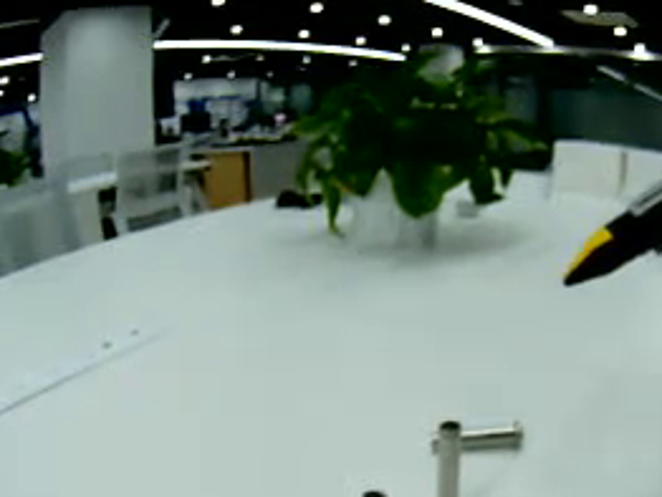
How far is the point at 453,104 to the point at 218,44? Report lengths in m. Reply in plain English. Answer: ~6.57 metres
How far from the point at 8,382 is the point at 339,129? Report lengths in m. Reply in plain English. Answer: About 0.56 metres.
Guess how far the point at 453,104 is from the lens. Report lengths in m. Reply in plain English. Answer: About 0.74 metres from the camera.
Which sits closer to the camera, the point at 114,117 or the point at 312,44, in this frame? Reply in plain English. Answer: It looks like the point at 114,117 is nearer.
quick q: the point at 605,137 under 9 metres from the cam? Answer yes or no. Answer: yes
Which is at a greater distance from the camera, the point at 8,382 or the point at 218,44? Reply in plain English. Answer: It would be the point at 218,44.
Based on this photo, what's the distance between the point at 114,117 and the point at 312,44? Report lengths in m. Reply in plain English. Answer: They're about 2.62 metres apart.
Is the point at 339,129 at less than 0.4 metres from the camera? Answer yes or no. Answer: no
